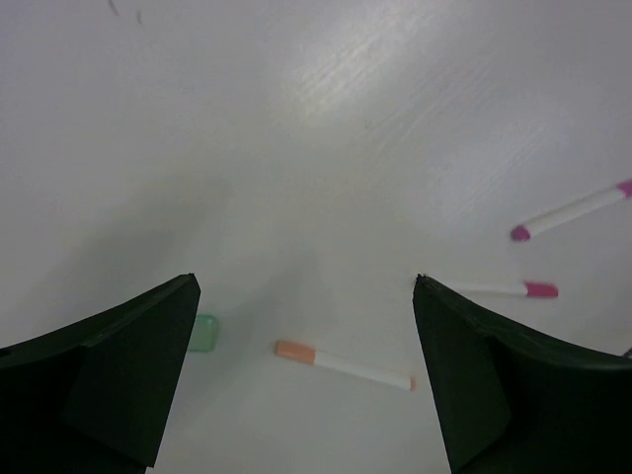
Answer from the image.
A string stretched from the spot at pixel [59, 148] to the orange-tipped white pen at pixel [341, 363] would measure 25cm.
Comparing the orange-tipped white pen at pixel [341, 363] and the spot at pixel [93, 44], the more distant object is the orange-tipped white pen at pixel [341, 363].
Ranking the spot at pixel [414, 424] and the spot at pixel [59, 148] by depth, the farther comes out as the spot at pixel [414, 424].
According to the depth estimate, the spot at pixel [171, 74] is 25cm from the camera.
